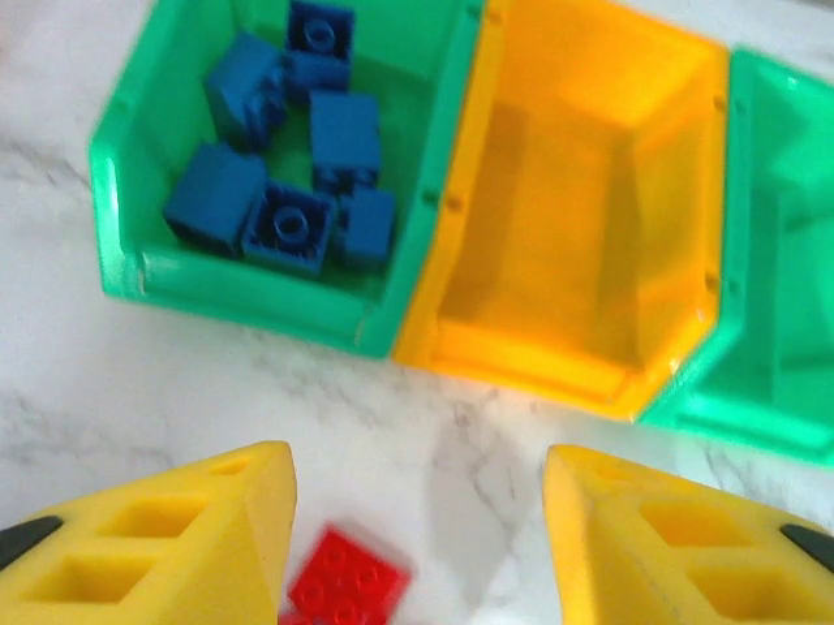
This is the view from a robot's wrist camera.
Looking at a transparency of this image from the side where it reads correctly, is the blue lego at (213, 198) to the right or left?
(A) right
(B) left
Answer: B
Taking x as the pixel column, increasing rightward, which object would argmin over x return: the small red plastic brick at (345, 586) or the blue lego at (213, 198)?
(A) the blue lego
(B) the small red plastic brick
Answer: A
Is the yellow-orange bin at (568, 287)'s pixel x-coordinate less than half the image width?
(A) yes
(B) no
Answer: B
